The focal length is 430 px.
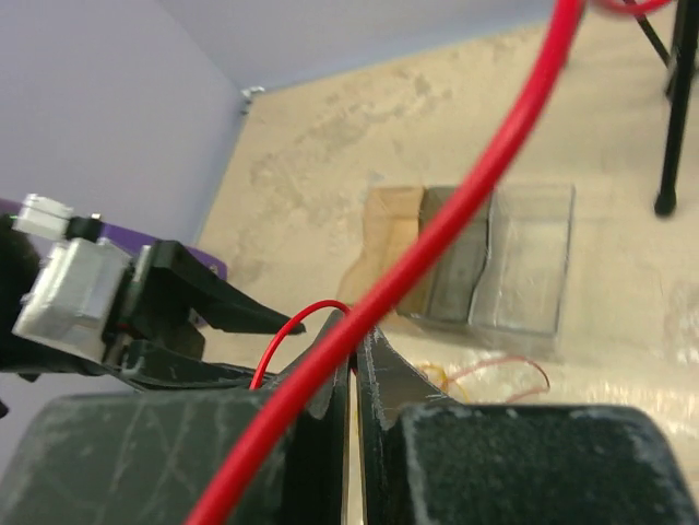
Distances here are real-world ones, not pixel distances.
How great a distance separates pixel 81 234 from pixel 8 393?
1.849 feet

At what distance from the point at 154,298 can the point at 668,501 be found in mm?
272

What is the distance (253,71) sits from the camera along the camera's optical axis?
2.934 ft

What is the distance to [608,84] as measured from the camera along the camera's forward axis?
0.52m

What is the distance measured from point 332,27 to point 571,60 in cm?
40.6

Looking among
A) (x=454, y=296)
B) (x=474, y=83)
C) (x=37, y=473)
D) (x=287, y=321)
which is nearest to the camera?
(x=37, y=473)

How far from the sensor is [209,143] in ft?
2.93

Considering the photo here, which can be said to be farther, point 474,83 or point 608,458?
point 474,83

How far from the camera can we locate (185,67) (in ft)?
2.76

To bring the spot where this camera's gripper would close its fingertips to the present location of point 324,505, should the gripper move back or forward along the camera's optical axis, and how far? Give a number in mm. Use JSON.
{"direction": "back", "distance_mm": 87}

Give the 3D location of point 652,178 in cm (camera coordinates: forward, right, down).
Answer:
(45.3, 31.4, -9.6)

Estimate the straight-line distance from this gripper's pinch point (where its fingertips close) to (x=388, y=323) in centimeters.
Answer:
39.0

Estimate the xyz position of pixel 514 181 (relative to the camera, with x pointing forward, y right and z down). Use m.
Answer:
(0.534, 0.195, -0.110)

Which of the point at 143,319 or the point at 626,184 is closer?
the point at 143,319

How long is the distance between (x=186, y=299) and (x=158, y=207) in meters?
0.58

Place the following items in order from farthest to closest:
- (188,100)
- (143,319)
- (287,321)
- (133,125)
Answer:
(188,100) → (133,125) → (287,321) → (143,319)

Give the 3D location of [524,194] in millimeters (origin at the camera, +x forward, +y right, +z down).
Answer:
(518, 202, -91)

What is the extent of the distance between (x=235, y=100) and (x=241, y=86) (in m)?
0.03

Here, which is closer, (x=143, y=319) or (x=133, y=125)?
(x=143, y=319)

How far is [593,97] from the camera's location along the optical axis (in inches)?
20.73

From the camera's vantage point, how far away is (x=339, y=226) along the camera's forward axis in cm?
64.1

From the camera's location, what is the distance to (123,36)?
0.73 metres

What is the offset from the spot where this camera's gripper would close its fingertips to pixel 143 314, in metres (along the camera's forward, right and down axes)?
(0.098, -0.123, 0.008)

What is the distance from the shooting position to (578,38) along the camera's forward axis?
572mm

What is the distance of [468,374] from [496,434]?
45.7 cm

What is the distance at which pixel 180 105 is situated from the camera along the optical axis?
833 millimetres

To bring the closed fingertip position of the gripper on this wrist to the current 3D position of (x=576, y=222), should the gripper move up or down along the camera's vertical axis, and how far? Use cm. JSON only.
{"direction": "up", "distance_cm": 7.0}
